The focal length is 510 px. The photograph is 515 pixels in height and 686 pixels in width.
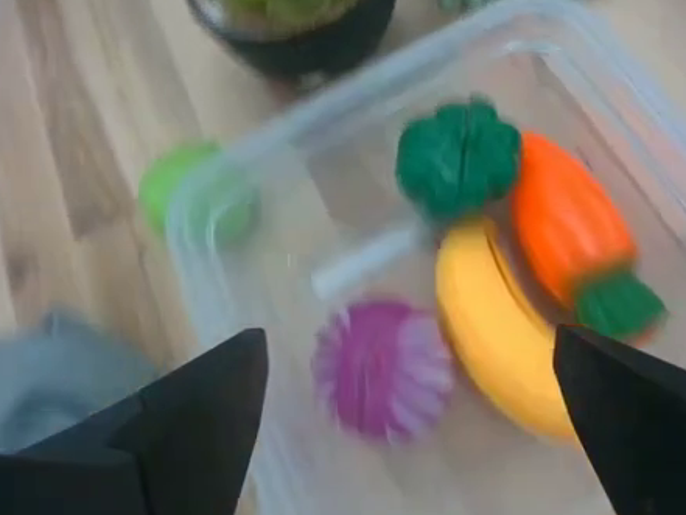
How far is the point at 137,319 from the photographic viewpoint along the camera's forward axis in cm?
25.7

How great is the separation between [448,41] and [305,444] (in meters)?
0.173

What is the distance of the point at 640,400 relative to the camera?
7.6 cm

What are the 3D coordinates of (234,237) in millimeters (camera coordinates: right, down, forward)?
(-54, -10, 254)

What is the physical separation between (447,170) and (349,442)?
0.120 meters

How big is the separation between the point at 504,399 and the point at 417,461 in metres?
0.051

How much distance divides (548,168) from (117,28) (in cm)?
27.7

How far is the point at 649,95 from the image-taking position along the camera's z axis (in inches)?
8.93

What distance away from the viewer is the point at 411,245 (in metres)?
0.232

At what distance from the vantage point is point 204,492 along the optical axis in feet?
0.249

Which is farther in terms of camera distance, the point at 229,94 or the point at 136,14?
the point at 136,14

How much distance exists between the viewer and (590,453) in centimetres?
9.1

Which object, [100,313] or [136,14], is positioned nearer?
[100,313]

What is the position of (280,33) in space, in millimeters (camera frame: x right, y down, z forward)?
(-26, -93, 211)

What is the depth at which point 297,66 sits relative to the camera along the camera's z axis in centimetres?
23.4

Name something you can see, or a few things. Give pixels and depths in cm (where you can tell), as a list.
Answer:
- small clear square plastic tupperware (330, 161)
- yellow toy banana (497, 341): 18.0 cm

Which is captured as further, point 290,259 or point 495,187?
point 290,259

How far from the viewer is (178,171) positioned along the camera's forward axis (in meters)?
0.229
